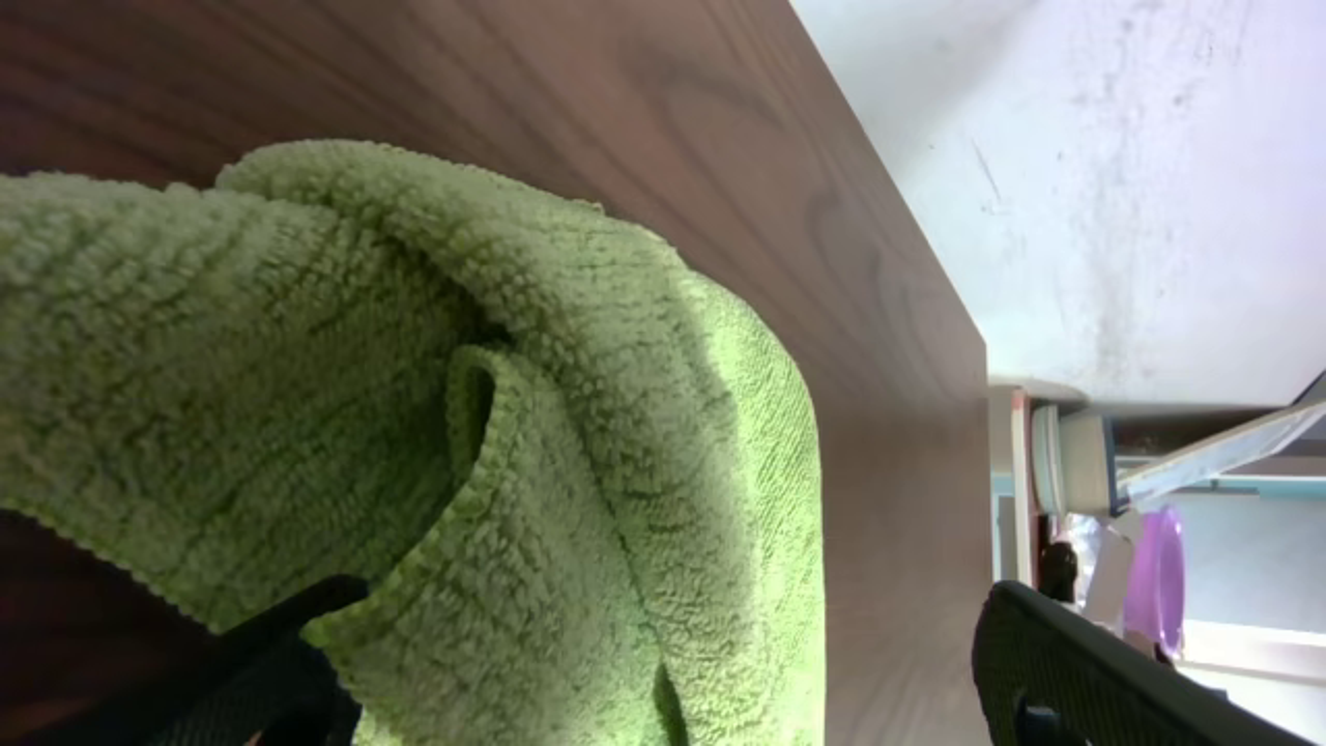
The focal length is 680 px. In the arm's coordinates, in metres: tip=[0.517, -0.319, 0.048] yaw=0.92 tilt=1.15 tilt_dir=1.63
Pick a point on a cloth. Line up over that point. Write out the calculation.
Cloth: pixel (369, 369)
Spot straight below the gripper: (566, 601)
Gap right in the image ~ -0.027 m
Gap up in the image ~ 0.034 m
Image right, in the arm's axes = (cos(yaw), sin(yaw)) = (cos(0.92), sin(0.92)) = (0.606, 0.796)
Image up, in the arm's axes = (-sin(yaw), cos(yaw)) = (-0.796, 0.606)
Move = gap right * image right + gap up * image up = -0.027 * (0.606, 0.796) + 0.034 * (-0.796, 0.606) = (-0.043, -0.001) m
Goal = tip + move = (0.517, -0.319) + (-0.043, -0.001) = (0.474, -0.320) m
Length of the move = sqrt((-0.043)**2 + (-0.001)**2) = 0.043 m
Lined up to begin with (within 0.02 m)? 0.043 >= 0.02, so no
